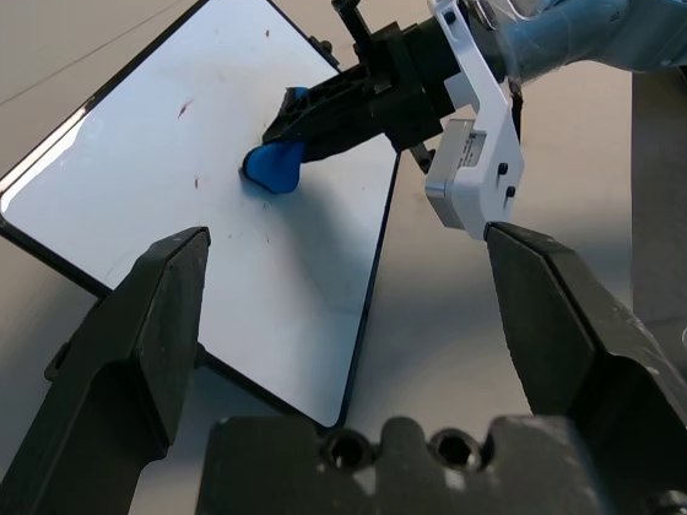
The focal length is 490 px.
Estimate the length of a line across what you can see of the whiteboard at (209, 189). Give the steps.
True size: about 20.7 cm
Endpoints: (106, 86), (357, 337)
Size in pixels = sqrt((357 - 106)^2 + (337 - 86)^2) = 355 px
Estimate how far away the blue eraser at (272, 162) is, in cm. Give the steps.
True size: about 3.1 cm
Endpoints: (272, 142), (272, 191)
Size in pixels = 191 - 142 = 49 px
Distance = focal length * true size / size in pixels = 490 * 3.1 / 49 = 31.0 cm
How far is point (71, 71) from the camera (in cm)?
52.3
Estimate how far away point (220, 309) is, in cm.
24.9
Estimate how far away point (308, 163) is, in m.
0.345
